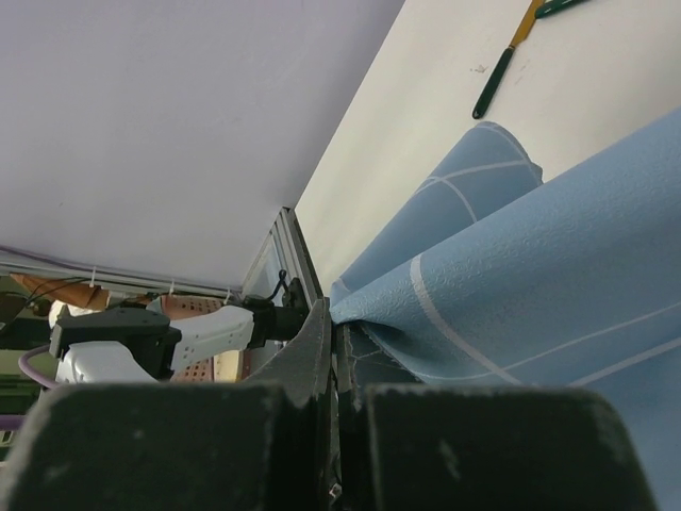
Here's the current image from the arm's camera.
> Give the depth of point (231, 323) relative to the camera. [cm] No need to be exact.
61 cm
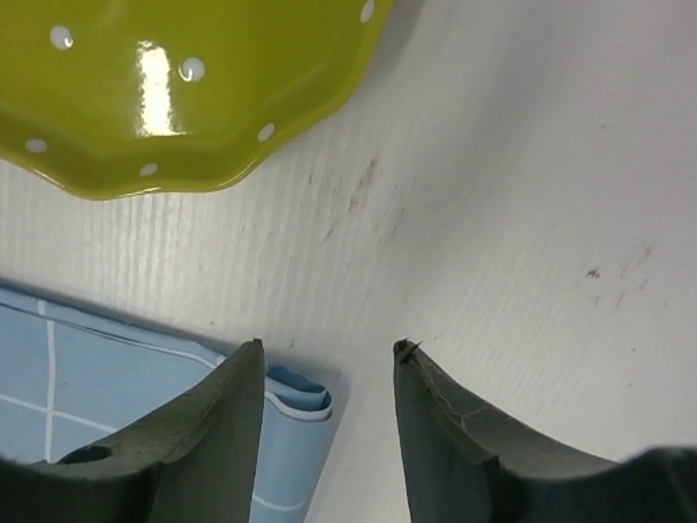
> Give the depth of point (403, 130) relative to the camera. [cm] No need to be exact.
19 cm
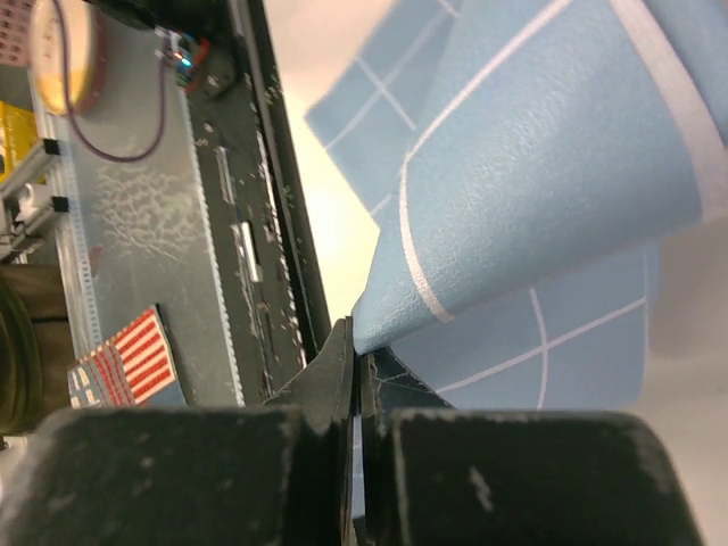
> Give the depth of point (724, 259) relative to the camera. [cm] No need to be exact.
27 cm
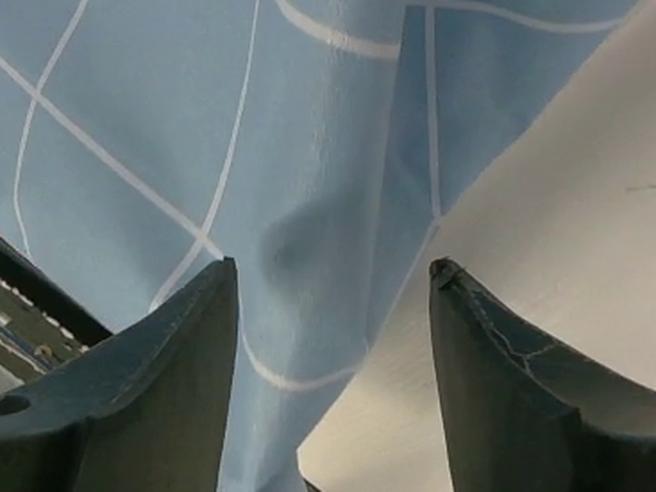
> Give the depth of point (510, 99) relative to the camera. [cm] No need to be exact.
20 cm
